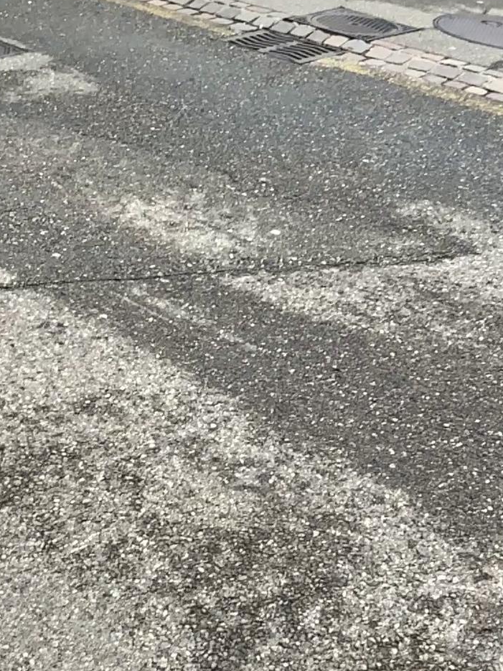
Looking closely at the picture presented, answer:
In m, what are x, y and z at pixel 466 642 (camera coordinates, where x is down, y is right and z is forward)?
(0.61, 0.43, 2.25)

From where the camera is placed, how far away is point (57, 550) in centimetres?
240

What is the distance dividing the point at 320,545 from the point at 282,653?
35 centimetres

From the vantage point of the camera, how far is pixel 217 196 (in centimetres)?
421

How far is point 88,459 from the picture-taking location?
269 cm

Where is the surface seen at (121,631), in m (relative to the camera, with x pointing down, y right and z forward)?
(0.58, -0.26, 2.21)

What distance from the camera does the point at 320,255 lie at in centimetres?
383

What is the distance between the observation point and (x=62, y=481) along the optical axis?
261 centimetres

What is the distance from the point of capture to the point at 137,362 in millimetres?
3109

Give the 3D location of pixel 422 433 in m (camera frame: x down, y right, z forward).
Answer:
(0.25, 0.44, 2.91)

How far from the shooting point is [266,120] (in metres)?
5.01

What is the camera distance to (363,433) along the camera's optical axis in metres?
2.89

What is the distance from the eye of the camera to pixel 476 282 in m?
3.74
